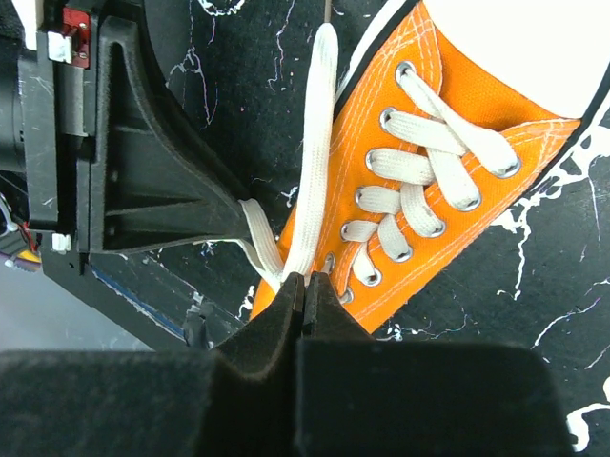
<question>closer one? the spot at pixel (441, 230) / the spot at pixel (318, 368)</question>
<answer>spot at pixel (318, 368)</answer>
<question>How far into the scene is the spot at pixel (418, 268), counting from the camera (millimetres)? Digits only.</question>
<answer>165</answer>
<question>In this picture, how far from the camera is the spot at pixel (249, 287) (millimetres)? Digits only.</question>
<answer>301</answer>
